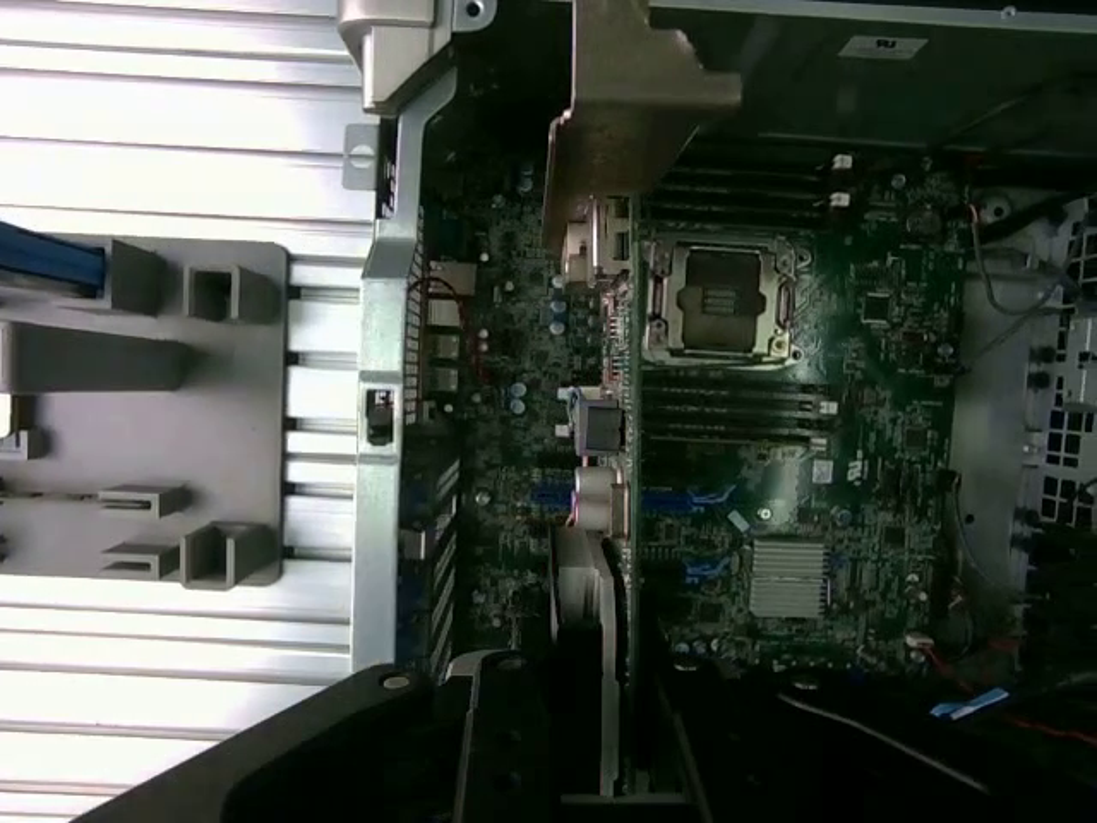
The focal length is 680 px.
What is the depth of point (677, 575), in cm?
39.6
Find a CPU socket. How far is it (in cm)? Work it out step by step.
Location: (722, 292)
Edge pixels: (648, 298), (792, 303)
Size in pixels = √((792 - 648)² + (303 - 298)²) = 144 px
Real size ≈ 8.2 cm
Distance = focal length · real size / size in pixels = 680 · 8.2 / 144 = 38.7 cm
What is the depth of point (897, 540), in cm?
39.5
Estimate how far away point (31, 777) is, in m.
0.424
